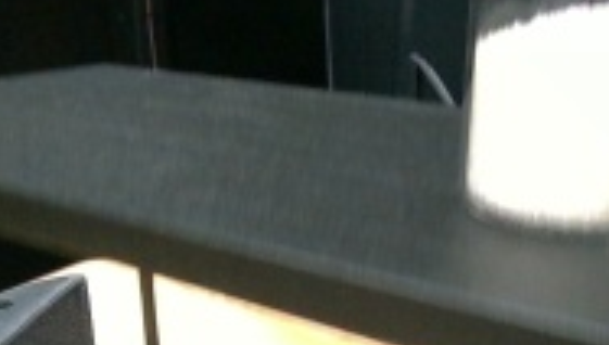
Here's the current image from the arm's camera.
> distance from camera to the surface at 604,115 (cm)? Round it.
About 19 centimetres
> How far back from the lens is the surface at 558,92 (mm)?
About 196 millimetres
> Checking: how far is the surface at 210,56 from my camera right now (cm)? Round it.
About 146 centimetres
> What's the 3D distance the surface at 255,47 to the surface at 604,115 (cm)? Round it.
About 132 centimetres
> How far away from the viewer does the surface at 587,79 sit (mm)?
About 193 millimetres
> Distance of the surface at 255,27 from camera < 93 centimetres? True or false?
False
